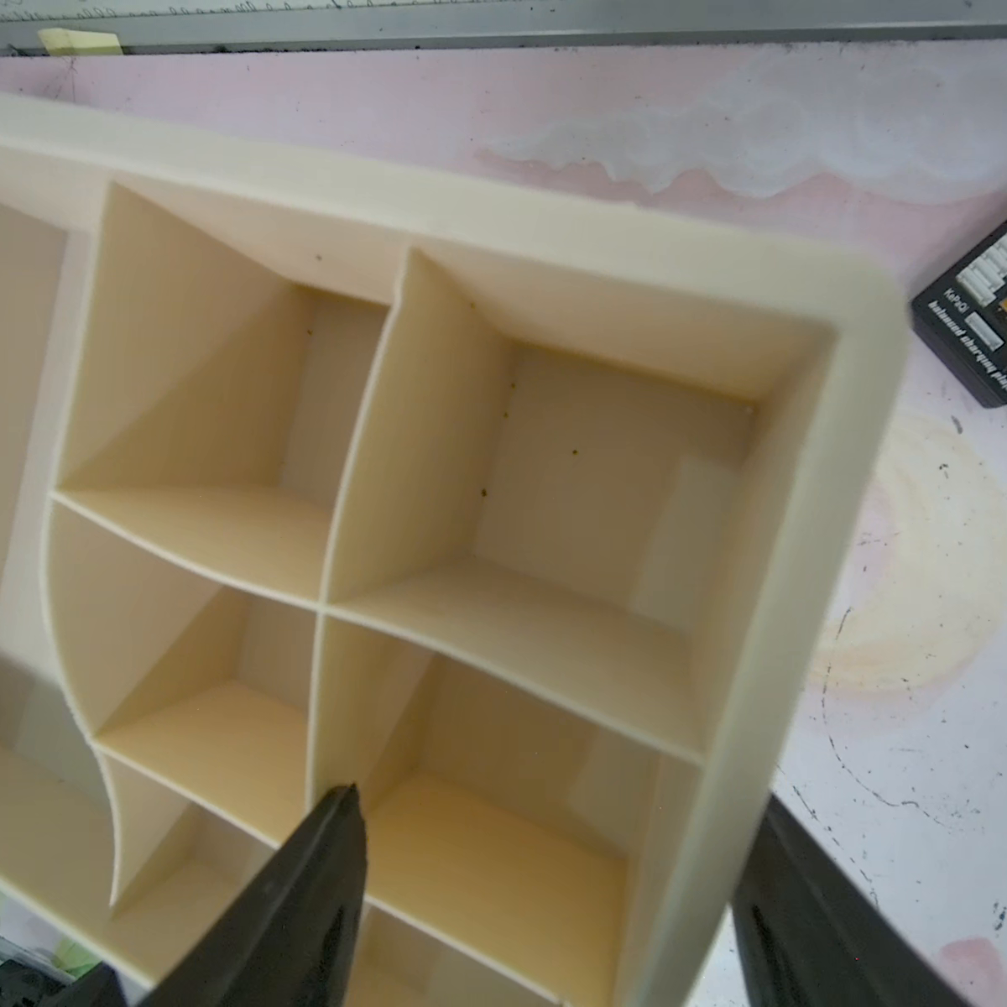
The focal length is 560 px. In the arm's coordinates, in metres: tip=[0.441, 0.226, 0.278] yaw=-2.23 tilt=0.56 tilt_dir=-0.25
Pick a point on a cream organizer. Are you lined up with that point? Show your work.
Cream organizer: at (386, 529)
Spot straight below the gripper: (643, 604)
Error right in the image ≈ -0.024 m
Error up in the image ≈ 0.044 m
Image right, in the arm's axes = (cos(yaw), sin(yaw)) = (cos(-2.23), sin(-2.23)) = (-0.612, -0.790)
Image up, in the arm's axes = (-sin(yaw), cos(yaw)) = (0.790, -0.612)
Move = error right × image right + error up × image up = -0.024 × (-0.612, -0.790) + 0.044 × (0.790, -0.612) = (0.049, -0.008) m
New position = tip + move = (0.441, 0.226) + (0.049, -0.008) = (0.490, 0.218) m
Length of the move = √(0.049² + (-0.008)²) = 0.050 m
Lined up (within 0.02 m)? 0.050 ≥ 0.02, so no
